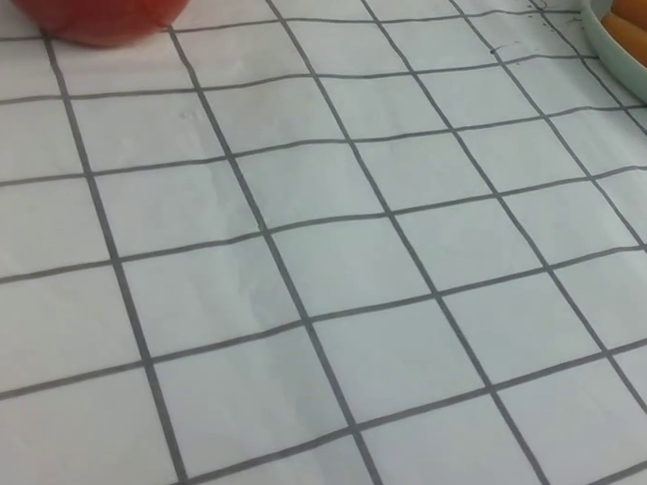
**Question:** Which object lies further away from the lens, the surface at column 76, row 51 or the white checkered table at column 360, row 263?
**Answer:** My answer is the surface at column 76, row 51.

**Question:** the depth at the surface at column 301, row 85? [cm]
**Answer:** Approximately 35.3 cm.

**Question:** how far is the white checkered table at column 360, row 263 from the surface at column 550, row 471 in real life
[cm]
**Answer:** Best guess: 9.3 cm.

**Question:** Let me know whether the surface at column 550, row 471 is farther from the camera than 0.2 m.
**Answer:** yes

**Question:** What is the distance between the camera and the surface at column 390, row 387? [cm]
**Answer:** It's about 26.0 cm away.

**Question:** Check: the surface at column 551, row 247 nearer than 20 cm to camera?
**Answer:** no

